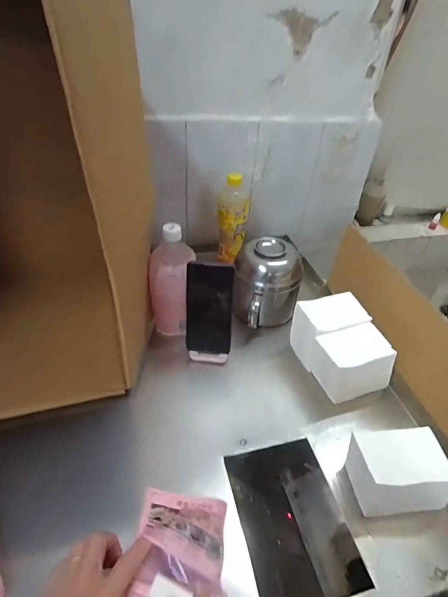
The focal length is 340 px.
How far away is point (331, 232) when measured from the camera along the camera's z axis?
2.996ft

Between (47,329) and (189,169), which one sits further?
(189,169)

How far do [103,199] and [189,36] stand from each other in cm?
46.6

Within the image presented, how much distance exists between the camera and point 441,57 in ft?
2.823

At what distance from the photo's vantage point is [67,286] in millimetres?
524

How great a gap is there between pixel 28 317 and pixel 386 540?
54.7 cm

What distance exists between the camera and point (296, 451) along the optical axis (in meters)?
0.609

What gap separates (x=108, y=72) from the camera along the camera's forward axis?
320 mm

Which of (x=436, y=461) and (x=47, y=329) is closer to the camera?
(x=436, y=461)

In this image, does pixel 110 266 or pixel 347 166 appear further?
pixel 347 166

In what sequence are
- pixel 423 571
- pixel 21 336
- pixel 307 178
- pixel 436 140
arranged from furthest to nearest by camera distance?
pixel 436 140 → pixel 307 178 → pixel 21 336 → pixel 423 571

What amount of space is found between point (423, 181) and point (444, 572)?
1.000 meters

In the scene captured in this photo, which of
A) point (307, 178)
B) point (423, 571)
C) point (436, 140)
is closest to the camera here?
point (423, 571)

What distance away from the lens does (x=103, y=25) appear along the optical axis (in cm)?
30.5

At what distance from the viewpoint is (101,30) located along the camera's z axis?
0.303 meters

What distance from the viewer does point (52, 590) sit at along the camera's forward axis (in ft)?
1.052

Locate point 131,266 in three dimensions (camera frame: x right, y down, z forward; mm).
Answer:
(-120, -42, 446)

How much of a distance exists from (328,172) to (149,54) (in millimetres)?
455

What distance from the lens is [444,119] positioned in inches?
37.61

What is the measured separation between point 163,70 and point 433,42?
684 millimetres

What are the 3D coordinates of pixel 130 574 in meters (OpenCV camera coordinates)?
(-0.089, 0.263, 0.327)

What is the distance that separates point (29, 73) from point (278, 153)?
1.797 feet

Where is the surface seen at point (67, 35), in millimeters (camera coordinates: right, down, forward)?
(-123, -206, 268)
